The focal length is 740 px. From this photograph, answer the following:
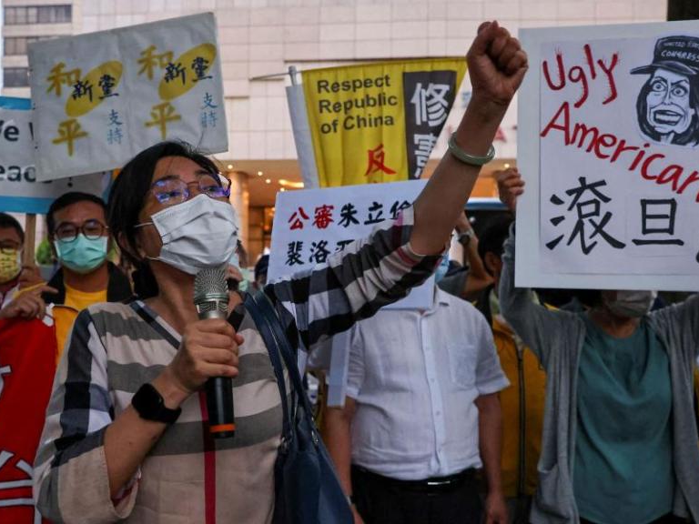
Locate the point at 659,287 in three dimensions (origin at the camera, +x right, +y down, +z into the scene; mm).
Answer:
(1080, 90, 2590)

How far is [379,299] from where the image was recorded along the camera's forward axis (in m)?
1.85

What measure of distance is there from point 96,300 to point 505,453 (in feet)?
6.71

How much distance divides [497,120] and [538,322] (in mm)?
1436

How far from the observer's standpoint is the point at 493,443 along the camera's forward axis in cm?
324

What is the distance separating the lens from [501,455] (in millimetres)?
3431

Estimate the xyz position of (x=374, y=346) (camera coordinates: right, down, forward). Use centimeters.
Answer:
(10, 35, 308)

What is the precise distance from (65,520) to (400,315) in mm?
1928

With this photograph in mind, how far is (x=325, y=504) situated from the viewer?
1602 millimetres

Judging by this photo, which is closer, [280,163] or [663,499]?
[663,499]

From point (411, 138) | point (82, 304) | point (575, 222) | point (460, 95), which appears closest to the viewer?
point (575, 222)

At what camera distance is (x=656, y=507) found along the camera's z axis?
9.19ft

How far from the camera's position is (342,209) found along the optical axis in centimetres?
316

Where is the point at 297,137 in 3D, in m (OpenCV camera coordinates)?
(-0.28, -0.66, 3.94)

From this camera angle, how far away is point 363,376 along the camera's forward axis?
10.2 ft

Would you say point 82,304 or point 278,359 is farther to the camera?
point 82,304

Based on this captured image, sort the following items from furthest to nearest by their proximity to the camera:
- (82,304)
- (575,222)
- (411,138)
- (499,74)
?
1. (411,138)
2. (82,304)
3. (575,222)
4. (499,74)

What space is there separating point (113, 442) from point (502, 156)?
84.3 feet

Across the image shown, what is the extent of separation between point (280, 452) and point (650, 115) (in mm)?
1870

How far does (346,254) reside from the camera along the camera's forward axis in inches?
72.8

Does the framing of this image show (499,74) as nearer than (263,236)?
Yes

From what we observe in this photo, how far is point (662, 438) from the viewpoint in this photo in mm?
2857

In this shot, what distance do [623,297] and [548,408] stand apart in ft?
1.67
